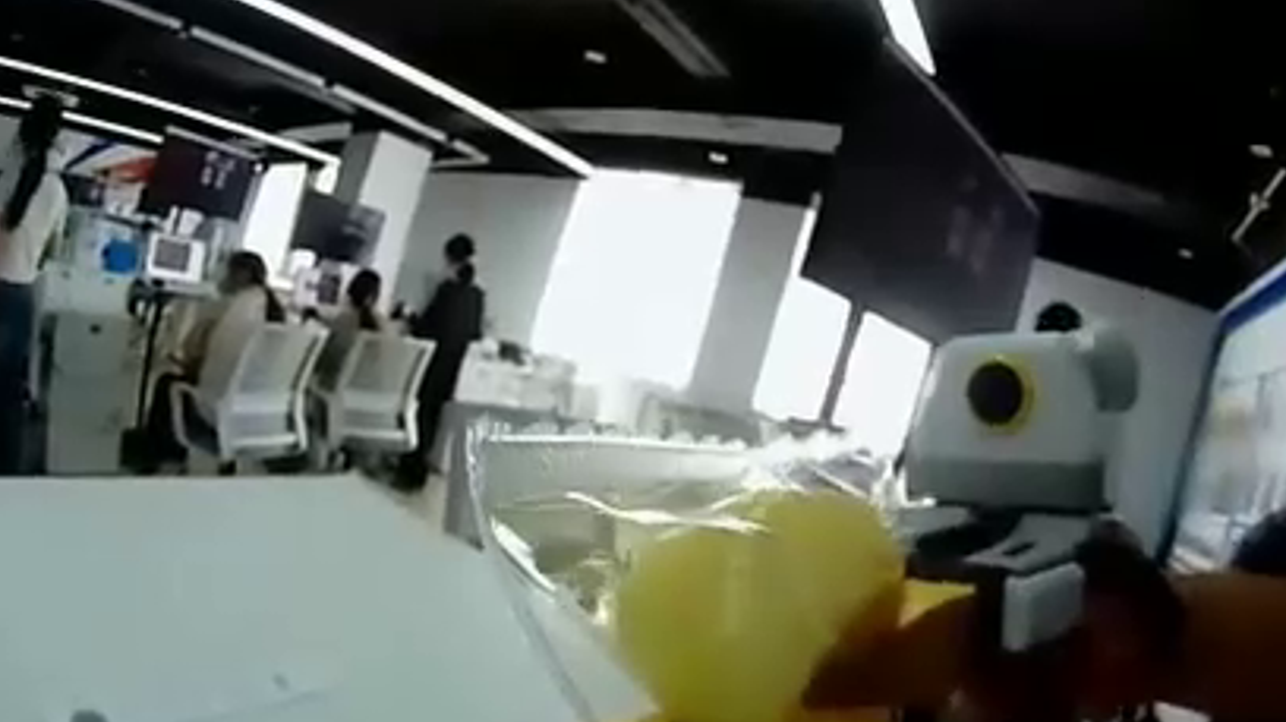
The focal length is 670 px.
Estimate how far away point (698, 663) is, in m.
0.103
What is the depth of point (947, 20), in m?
2.136
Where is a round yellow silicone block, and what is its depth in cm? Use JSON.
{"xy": [729, 613], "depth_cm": 10.5}
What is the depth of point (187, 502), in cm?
67.3
